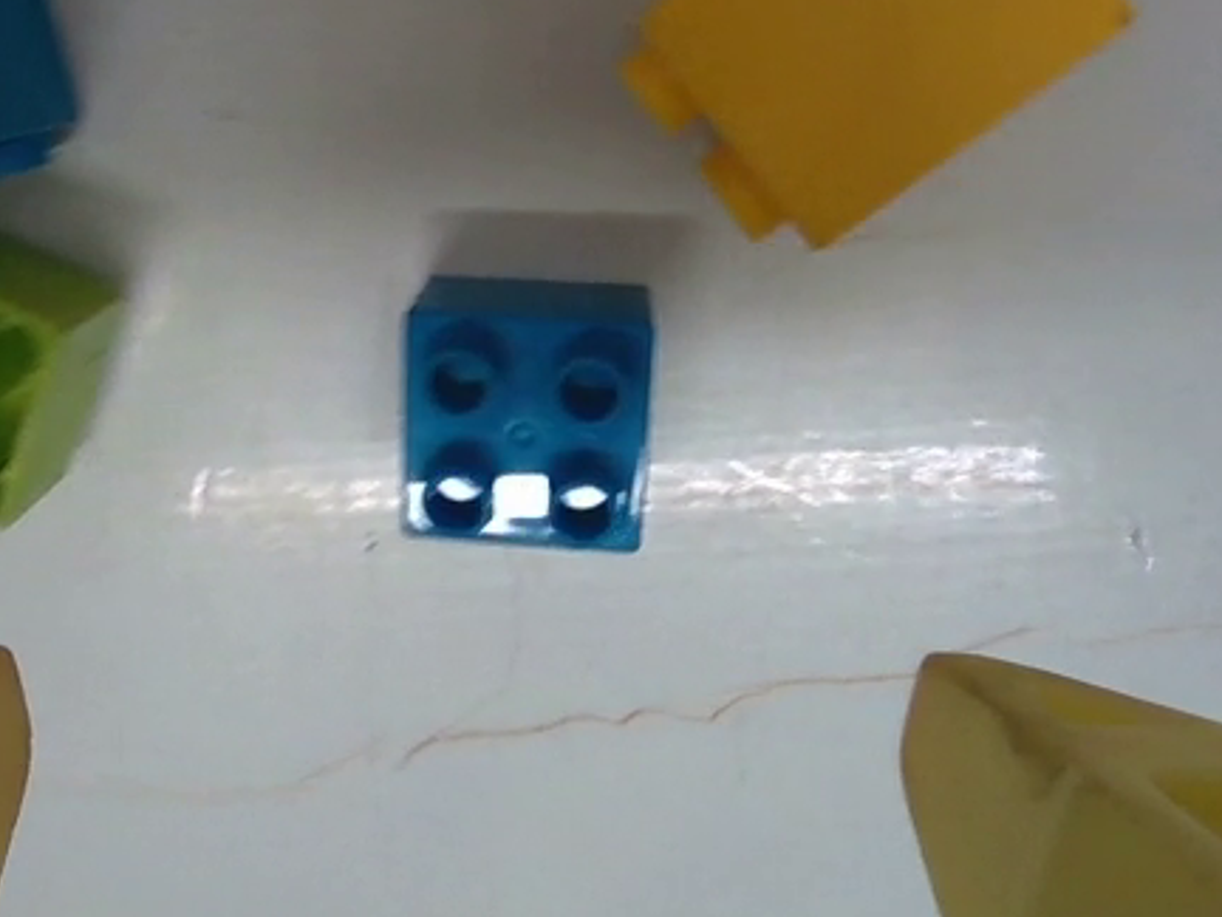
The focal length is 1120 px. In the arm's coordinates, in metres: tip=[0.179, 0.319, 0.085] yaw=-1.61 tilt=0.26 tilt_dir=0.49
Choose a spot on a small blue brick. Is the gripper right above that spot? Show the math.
Small blue brick: at (524, 417)
Where the gripper would land: (519, 482)
Gap right in the image ≈ 0.001 m
Gap up in the image ≈ 0.008 m
Image right, in the arm's axes = (cos(yaw), sin(yaw)) = (cos(-1.61), sin(-1.61)) = (-0.039, -0.999)
Image up, in the arm's axes = (-sin(yaw), cos(yaw)) = (0.999, -0.039)
Move = gap right × image right + gap up × image up = 0.001 × (-0.039, -0.999) + 0.008 × (0.999, -0.039) = (0.008, -0.001) m
Target = tip + move = (0.179, 0.319) + (0.008, -0.001) = (0.187, 0.318) m
Length of the move = √(0.008² + (-0.001)²) = 0.008 m
Lined up (within 0.02 m)? 0.008 < 0.02, so yes
